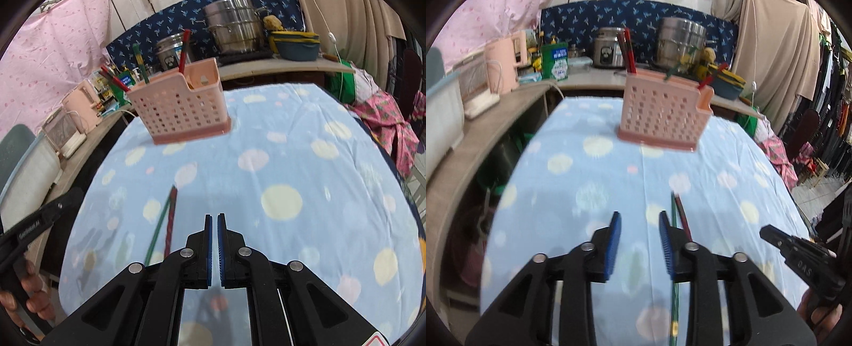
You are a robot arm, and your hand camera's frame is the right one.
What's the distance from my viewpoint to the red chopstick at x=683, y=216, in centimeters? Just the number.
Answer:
23.9
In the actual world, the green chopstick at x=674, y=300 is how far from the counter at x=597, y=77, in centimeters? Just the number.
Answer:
81.0
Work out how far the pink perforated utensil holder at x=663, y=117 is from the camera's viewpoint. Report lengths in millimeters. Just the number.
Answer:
305
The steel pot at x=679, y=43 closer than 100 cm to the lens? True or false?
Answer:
true
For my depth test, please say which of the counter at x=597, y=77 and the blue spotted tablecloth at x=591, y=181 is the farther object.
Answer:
counter
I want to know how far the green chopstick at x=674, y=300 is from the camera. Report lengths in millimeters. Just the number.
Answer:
152
